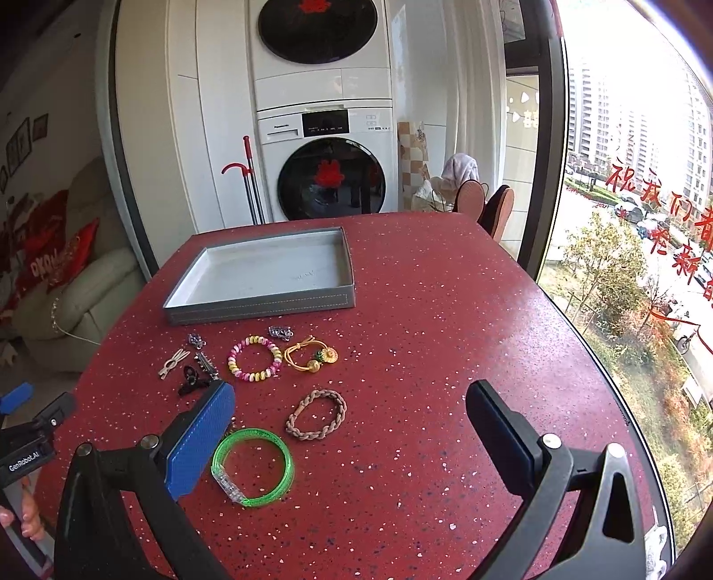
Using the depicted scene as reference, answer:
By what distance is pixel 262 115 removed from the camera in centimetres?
93.3

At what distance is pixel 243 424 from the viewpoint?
239 mm

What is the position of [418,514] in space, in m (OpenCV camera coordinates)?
(0.055, 0.165, 0.164)

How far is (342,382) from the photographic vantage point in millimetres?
279

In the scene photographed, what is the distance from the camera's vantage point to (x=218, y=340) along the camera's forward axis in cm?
33.9

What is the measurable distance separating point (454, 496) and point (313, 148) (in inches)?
48.62

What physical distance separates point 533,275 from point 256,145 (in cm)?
134.4

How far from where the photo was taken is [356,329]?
34.2 cm

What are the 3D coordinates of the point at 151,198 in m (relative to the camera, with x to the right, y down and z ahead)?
(-0.794, -0.426, 0.828)

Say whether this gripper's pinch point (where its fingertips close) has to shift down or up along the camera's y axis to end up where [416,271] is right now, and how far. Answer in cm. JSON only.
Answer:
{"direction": "up", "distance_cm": 9.0}

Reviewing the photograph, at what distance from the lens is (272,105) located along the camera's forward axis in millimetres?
912

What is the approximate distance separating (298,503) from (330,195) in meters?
1.209

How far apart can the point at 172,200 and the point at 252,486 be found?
1.063m

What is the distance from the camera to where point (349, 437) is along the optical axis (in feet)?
0.746

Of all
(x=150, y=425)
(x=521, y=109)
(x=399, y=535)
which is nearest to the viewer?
(x=399, y=535)

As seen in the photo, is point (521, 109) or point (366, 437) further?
point (521, 109)

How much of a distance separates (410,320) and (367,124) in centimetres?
102.9

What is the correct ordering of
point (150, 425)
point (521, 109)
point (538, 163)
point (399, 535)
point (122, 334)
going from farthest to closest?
point (521, 109) > point (538, 163) > point (122, 334) > point (150, 425) > point (399, 535)

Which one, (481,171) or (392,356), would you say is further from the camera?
(481,171)

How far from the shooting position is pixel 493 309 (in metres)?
0.350

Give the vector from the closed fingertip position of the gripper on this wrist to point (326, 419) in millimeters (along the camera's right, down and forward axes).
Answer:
(-22, 73, 116)

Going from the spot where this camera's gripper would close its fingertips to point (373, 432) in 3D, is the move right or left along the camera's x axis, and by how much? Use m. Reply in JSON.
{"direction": "right", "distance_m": 0.021}

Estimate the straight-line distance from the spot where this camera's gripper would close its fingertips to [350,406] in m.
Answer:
0.140

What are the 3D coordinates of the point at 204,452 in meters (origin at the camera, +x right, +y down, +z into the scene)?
(-0.051, 0.052, 0.077)

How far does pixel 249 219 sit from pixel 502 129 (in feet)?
4.028

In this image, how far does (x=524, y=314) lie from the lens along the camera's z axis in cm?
33.5

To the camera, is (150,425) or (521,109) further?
(521,109)
